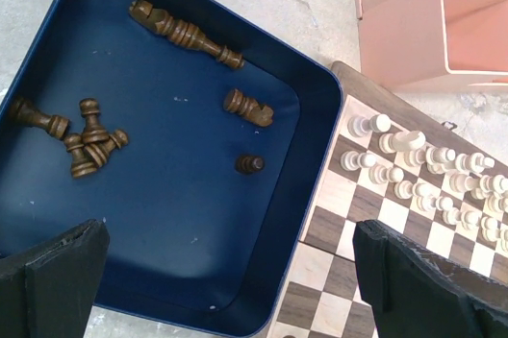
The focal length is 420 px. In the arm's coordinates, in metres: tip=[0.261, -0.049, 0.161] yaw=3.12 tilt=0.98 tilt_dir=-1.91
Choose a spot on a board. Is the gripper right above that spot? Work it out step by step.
Board: pixel (323, 314)
Where the gripper would land: (150, 211)
Gap right in the image ≈ 0.127 m
Gap up in the image ≈ -0.078 m
Image right, in the arm's axes = (cos(yaw), sin(yaw)) = (cos(3.12), sin(3.12)) = (-1.000, 0.022)
Image up, in the arm's axes = (-sin(yaw), cos(yaw)) = (-0.022, -1.000)
Move = gap right × image right + gap up × image up = 0.127 × (-1.000, 0.022) + (-0.078) × (-0.022, -1.000) = (-0.125, 0.081) m
New position = tip + move = (0.261, -0.049) + (-0.125, 0.081) = (0.136, 0.032) m
Length of the move = √((-0.125)² + 0.081²) = 0.149 m
Lined up (within 0.02 m)? 0.149 ≥ 0.02, so no
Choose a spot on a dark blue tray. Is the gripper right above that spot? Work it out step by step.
Dark blue tray: pixel (204, 222)
Where the gripper would land: (150, 211)
Gap right in the image ≈ 0.038 m
Gap up in the image ≈ -0.008 m
Image right, in the arm's axes = (cos(yaw), sin(yaw)) = (cos(3.12), sin(3.12)) = (-1.000, 0.022)
Image up, in the arm's axes = (-sin(yaw), cos(yaw)) = (-0.022, -1.000)
Move = gap right × image right + gap up × image up = 0.038 × (-1.000, 0.022) + (-0.008) × (-0.022, -1.000) = (-0.038, 0.009) m
New position = tip + move = (0.261, -0.049) + (-0.038, 0.009) = (0.223, -0.040) m
Length of the move = √((-0.038)² + 0.009²) = 0.039 m
Lined up (within 0.02 m)? 0.039 ≥ 0.02, so no
